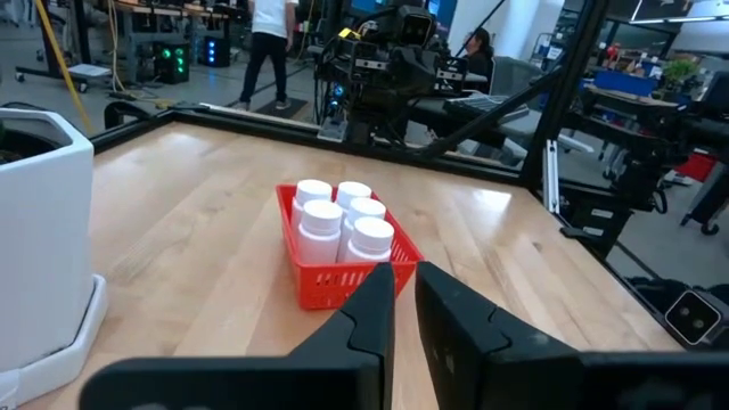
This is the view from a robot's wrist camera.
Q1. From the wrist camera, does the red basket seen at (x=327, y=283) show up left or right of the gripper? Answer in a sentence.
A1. Horizontally, the red basket seen at (x=327, y=283) is offset from the gripper to the left.

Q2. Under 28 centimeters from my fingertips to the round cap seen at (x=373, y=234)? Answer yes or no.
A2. Yes.

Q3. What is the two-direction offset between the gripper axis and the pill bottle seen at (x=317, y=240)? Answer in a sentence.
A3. In the gripper frame, pointing the fingers straight at the pill bottle seen at (x=317, y=240) calls for a shift of 5.5 centimeters left and 8.1 centimeters down.

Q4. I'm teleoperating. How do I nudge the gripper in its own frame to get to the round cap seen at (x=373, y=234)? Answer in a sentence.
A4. In gripper coordinates, the offset from the fingertips to the round cap seen at (x=373, y=234) is 0.6 centimeters left, 7.4 centimeters down and 19.4 centimeters forward.

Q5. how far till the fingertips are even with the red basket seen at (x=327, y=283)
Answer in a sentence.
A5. Measured along the approach axis, the fingertips are short of the red basket seen at (x=327, y=283) by 16.5 centimeters.

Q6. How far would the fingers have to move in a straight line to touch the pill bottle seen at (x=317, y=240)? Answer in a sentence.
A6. The gap between the jaw tips and the pill bottle seen at (x=317, y=240) is about 22.0 centimeters.

